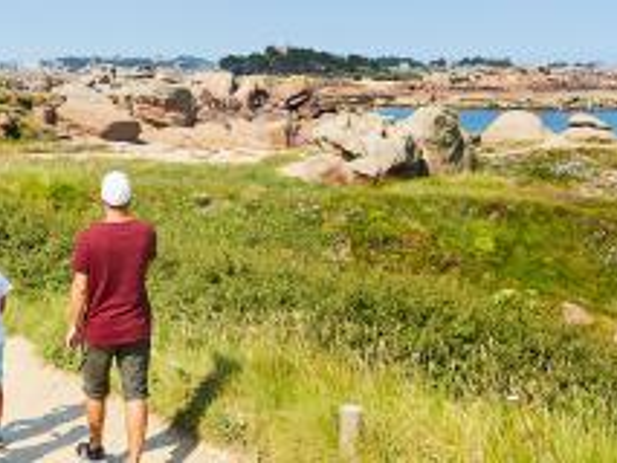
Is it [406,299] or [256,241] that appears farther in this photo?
[256,241]

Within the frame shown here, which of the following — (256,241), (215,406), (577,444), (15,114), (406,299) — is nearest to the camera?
(577,444)

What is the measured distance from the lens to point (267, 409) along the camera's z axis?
36.9 ft

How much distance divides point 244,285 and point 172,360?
584cm

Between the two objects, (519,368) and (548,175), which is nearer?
(519,368)

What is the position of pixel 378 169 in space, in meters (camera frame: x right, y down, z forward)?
(2.19, -1.97, 42.13)

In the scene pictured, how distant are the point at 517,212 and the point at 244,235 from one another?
30.0ft

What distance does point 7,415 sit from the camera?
40.1 ft

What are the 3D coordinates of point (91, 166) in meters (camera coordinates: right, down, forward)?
(-7.06, -2.12, 43.12)

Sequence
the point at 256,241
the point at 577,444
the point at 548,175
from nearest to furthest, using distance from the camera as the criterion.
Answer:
the point at 577,444 → the point at 256,241 → the point at 548,175

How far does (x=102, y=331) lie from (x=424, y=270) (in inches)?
895

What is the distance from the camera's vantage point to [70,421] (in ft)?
39.7

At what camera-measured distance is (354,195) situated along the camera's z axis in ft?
124

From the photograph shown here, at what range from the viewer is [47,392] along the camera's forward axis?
13251 millimetres

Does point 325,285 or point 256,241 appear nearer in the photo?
point 325,285

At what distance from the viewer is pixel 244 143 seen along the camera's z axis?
64443mm

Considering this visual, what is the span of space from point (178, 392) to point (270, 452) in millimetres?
1805

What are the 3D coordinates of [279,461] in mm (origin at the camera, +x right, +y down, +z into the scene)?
(-228, 1803, 10435)

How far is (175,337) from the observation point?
14219 mm

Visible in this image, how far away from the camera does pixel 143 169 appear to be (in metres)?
43.6

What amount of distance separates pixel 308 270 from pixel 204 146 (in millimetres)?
39968

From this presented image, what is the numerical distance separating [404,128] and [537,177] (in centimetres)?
480

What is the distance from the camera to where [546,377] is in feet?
49.7
